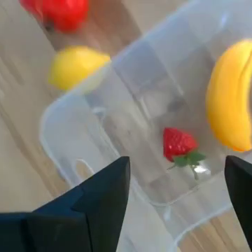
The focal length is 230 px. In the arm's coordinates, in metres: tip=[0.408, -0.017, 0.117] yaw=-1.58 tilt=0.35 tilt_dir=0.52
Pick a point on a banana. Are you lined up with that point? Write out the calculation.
Banana: pixel (234, 94)
Where the gripper would land: (188, 142)
Gap right in the picture ~ 0.037 m
Gap up in the picture ~ 0.041 m
Picture right, in the arm's axes = (cos(yaw), sin(yaw)) = (cos(-1.58), sin(-1.58)) = (-0.009, -1.000)
Picture up, in the arm's axes = (-sin(yaw), cos(yaw)) = (1.000, -0.009)
Move = gap right * picture right + gap up * picture up = 0.037 * (-0.009, -1.000) + 0.041 * (1.000, -0.009) = (0.041, -0.037) m
Target = tip + move = (0.408, -0.017) + (0.041, -0.037) = (0.449, -0.054) m
Distance to move = sqrt(0.041**2 + (-0.037)**2) = 0.055 m
Lined up (within 0.02 m)? 0.055 >= 0.02, so no
